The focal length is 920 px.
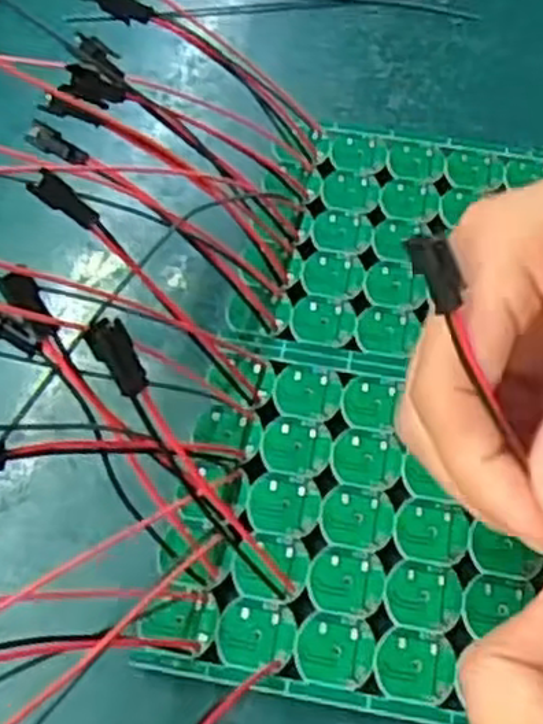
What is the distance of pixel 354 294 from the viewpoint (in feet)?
1.023

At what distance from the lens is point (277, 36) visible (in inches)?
14.88

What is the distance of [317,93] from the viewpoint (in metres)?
0.362

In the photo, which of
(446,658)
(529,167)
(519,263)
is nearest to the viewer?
(519,263)

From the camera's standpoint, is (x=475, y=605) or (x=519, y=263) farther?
(x=475, y=605)

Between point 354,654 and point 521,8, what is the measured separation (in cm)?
27.8

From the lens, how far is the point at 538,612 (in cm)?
21.3

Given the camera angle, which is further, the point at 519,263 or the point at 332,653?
the point at 332,653

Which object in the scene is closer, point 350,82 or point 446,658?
point 446,658

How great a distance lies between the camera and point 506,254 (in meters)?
0.207

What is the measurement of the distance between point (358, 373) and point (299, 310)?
31mm

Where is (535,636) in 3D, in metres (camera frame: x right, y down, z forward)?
(0.060, 0.061, 0.211)

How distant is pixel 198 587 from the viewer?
27.0cm

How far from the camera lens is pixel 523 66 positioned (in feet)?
1.210

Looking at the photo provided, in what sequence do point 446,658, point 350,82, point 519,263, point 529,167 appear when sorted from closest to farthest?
point 519,263
point 446,658
point 529,167
point 350,82

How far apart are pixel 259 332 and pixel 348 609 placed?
9.2 cm

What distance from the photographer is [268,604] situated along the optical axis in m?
0.268

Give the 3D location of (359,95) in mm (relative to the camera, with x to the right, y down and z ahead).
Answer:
(36, -109, 365)

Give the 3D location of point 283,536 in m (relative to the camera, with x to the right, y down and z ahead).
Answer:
(0.004, 0.050, 0.276)

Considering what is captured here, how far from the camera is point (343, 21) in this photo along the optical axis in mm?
382

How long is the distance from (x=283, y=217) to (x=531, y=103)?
12.1 cm

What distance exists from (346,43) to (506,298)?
0.687ft
